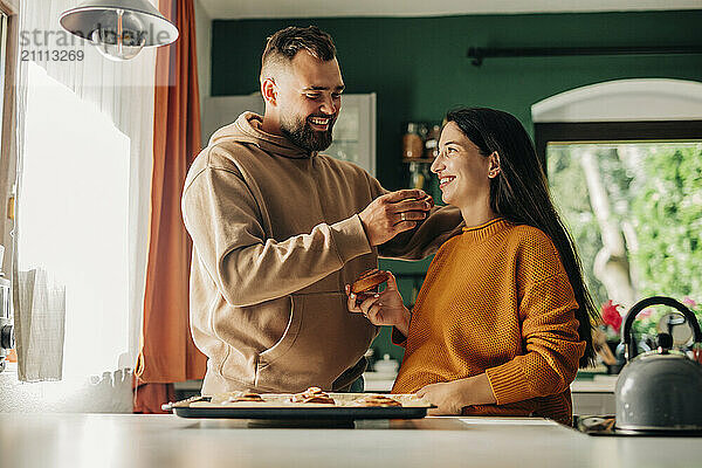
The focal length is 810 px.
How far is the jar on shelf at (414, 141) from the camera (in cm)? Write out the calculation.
Edges: (412, 122), (412, 160)
True size: about 19.9 cm
Size in the image = 160 - 122 = 38 px
Distance from the camera = focal length * true size / size in the image = 810 * 19.9 / 38 = 424.2 cm
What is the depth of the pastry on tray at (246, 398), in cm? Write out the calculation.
Edges: (228, 399), (263, 398)
True size: about 5.4 cm
Size in the image = sqrt((263 - 228)^2 + (399 - 398)^2) = 35 px
Distance from the camera = focal length * true size / size in the image = 810 * 5.4 / 35 = 125.0 cm
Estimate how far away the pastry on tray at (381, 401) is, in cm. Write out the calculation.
Edges: (355, 402), (400, 402)
True size: about 6.8 cm
Size in the image = 400 - 355 = 45 px
Distance from the camera = focal length * true size / size in the image = 810 * 6.8 / 45 = 122.4 cm
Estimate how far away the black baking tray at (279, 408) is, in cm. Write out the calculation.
Edges: (162, 407), (429, 407)
True size: about 38.5 cm
Size in the image = 429 - 162 = 267 px
Distance from the camera = focal length * true size / size in the image = 810 * 38.5 / 267 = 116.8 cm
